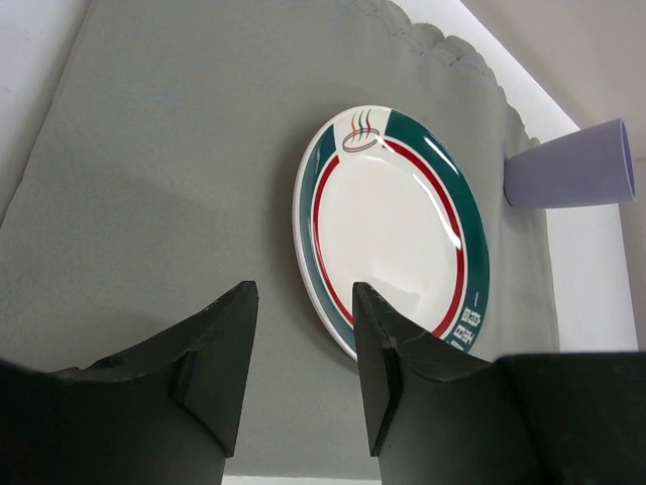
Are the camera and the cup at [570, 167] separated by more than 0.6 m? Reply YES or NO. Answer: NO.
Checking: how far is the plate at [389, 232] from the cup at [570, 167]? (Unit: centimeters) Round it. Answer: Approximately 21 cm.
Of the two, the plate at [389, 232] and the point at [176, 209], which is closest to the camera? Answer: The point at [176, 209].
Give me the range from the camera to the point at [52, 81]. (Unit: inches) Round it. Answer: Approximately 7 in.
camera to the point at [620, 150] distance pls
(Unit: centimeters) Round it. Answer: Approximately 34 cm.
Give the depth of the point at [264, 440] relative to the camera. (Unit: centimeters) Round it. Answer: Approximately 21 cm.
